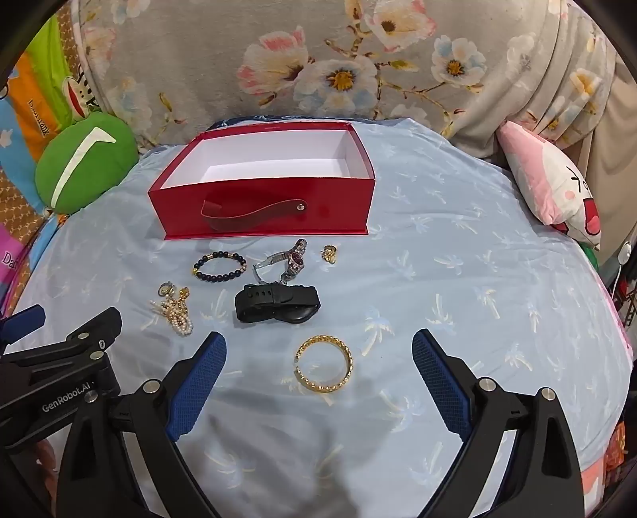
- the red box at (263, 207) range from camera: 319 millimeters.
- farther item, the spot at (431, 238) vs the spot at (186, 205): The spot at (431, 238).
- the spot at (313, 97) vs the spot at (153, 242) farther: The spot at (313, 97).
- the red box at (263, 207) distance from the spot at (431, 238): 257 millimeters.
- estimated depth of the spot at (527, 240): 377 millimeters.
